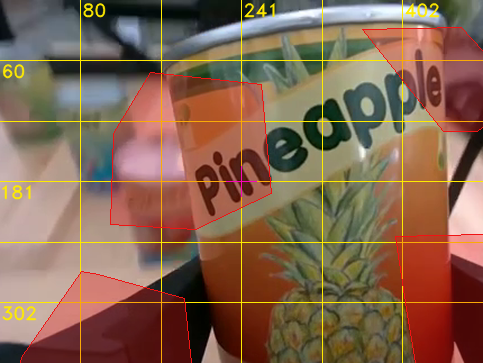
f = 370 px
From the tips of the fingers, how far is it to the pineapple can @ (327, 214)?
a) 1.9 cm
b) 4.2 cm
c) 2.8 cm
b) 4.2 cm
